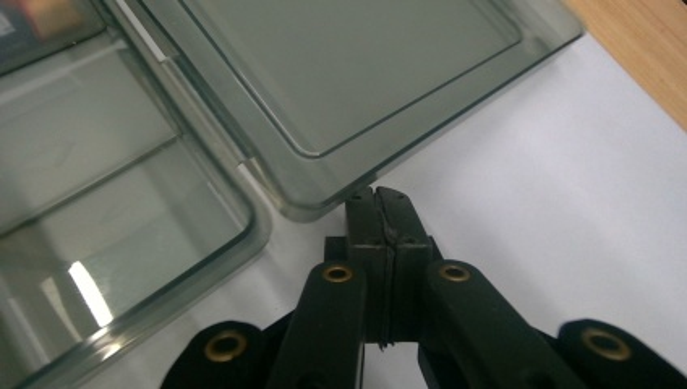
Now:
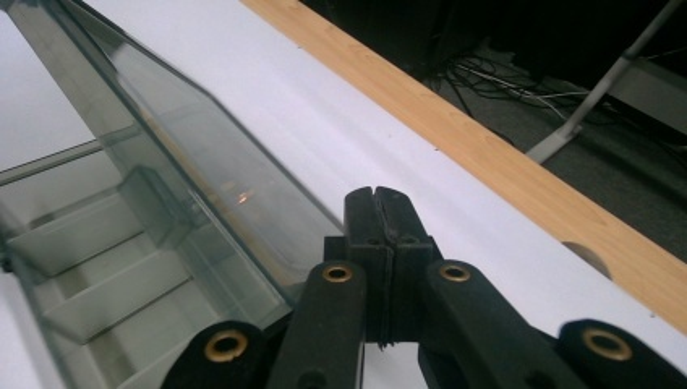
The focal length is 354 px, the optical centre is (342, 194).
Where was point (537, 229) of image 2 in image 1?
[648, 105]
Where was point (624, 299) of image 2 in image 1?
out of view
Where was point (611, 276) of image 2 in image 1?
out of view
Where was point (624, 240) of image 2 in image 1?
out of view
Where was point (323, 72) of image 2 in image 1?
out of view
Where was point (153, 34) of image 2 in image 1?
out of view
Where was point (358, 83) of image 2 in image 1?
out of view
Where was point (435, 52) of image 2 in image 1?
out of view
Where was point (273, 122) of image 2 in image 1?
out of view
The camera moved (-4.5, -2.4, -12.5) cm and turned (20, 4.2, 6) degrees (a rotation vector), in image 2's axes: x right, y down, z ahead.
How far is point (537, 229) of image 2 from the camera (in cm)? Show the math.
Match in image 1: (648, 105)
Lens distortion: small
With the camera's turn undone = (648, 105) rotated by (-20, -4.2, -6) degrees = (592, 204)
Shift in x = 592 - 537 = 55 px
Pixels from centre = 592 - 342 = 250 px
Depth = (focal length * move right - pixels from centre * move ahead) / shift = (354 * (-4.5) - 250 * (-12.5)) / 55 = (-1593 - (-3125)) / 55 = 1532 / 55 = 27.9 cm
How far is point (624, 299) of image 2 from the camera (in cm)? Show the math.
Match in image 1: out of view, so can't triangulate
Depth by eye ~ 25.4 cm
